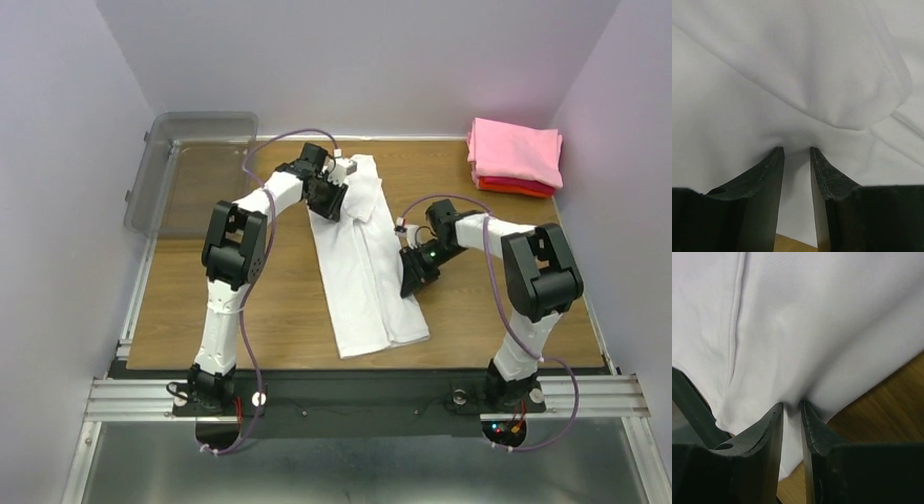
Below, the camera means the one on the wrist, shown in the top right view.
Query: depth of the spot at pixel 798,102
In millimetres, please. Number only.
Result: 145
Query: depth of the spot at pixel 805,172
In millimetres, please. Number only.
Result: 162
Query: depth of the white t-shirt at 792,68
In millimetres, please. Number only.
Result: 139
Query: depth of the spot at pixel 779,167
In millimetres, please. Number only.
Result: 132
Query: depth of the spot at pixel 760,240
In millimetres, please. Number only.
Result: 77
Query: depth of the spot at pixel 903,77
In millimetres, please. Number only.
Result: 151
